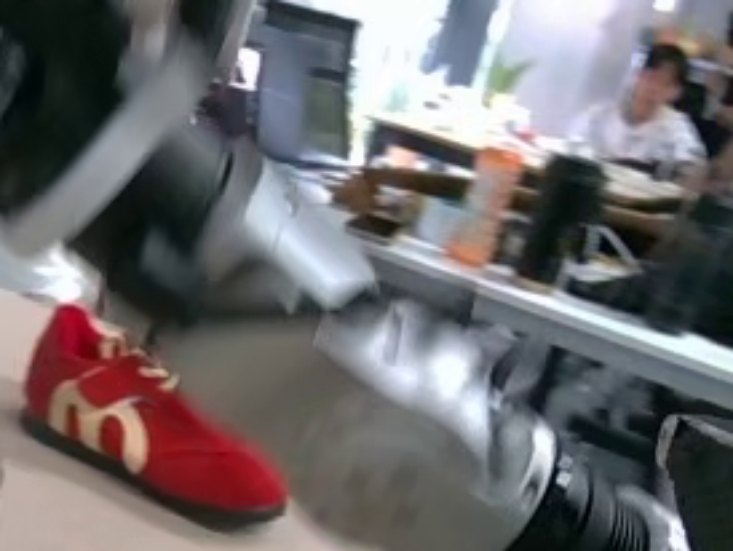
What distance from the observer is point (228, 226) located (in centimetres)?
24.7

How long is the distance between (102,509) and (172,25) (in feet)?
1.053

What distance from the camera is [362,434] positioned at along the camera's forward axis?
0.892 feet

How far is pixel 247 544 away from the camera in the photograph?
494 mm

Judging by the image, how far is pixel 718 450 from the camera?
0.320 ft

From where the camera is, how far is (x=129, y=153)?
0.216 m

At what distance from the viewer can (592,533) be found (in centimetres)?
29.0

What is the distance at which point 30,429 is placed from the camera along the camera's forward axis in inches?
21.31

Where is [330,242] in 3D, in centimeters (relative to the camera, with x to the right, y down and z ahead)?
(-1.0, -0.8, 27.1)

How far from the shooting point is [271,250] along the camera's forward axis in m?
0.253

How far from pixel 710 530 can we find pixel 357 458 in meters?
0.181

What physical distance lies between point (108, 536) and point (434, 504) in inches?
9.01

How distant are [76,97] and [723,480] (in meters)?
0.156

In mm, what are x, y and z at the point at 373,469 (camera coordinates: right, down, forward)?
(2, 51, 276)

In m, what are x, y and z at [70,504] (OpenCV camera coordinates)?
(-0.139, 0.107, 0.476)

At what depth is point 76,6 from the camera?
210 millimetres
